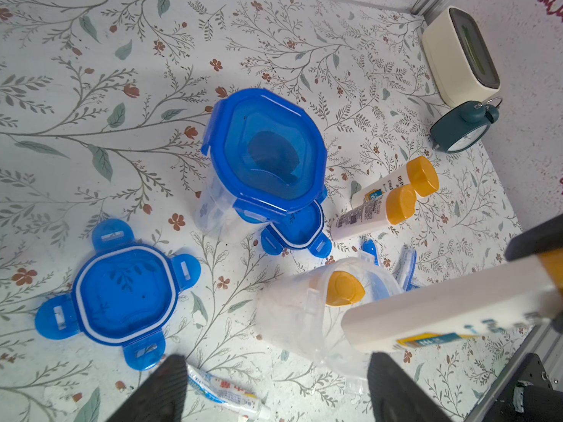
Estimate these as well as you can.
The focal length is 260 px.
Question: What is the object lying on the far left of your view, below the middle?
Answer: It is a blue container lid with flaps that stick out from its sides.

Question: which way to nudge the arm for the loose lid at pixel 122,289, left or right
Answer: left

Question: What is the remaining forward travel for the fingers to reach the spot at pixel 225,392? Use cm.
Answer: about 8.8 centimetres

Question: Wrist camera view: which way, up or down, to aim the gripper at the spot at pixel 225,392?
Answer: down

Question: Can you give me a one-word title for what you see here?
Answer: Containers

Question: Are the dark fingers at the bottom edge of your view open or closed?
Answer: They are open, with a wide gap between them.

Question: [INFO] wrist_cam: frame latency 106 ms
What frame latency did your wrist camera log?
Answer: The logged frame latency was 106 ms.

